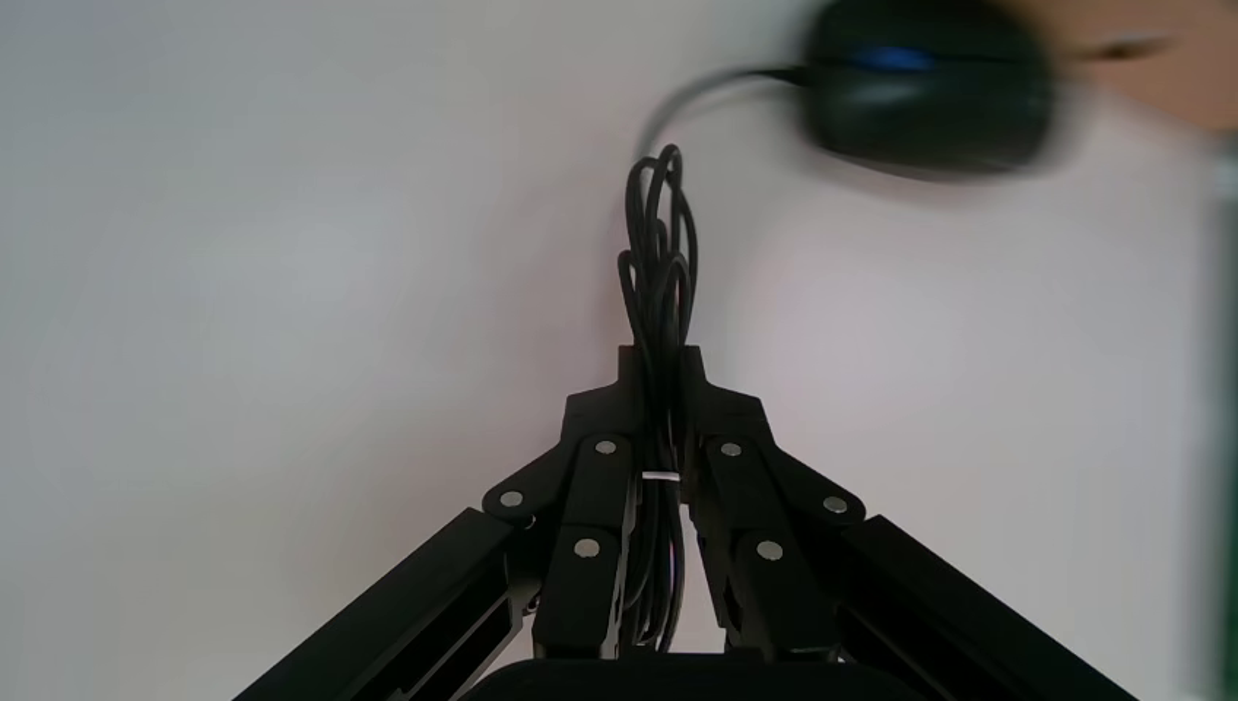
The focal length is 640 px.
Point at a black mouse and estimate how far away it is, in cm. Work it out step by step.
Pixel: (926, 95)
Endpoints: (803, 89), (1051, 89)
Size in the image = 1051 - 803 = 248 px
Actual size ~ 8.6 cm
Depth = focal length * actual size / size in the image = 640 * 8.6 / 248 = 22.2 cm
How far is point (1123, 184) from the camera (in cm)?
25.7
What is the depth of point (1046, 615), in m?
0.24
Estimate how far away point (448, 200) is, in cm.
18.8
